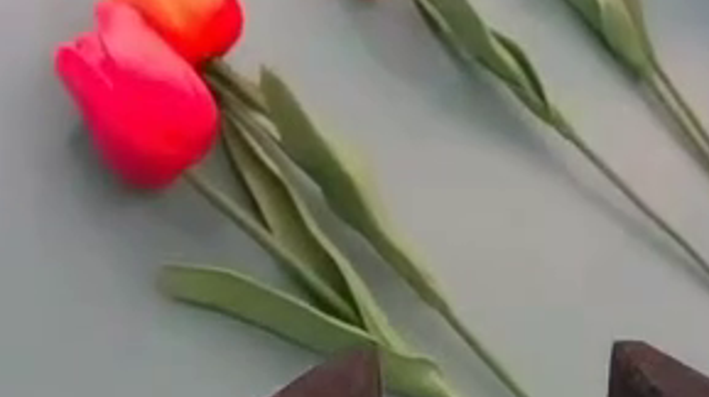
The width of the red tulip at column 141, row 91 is 4 centimeters.
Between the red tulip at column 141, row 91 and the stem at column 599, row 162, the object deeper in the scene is the stem.
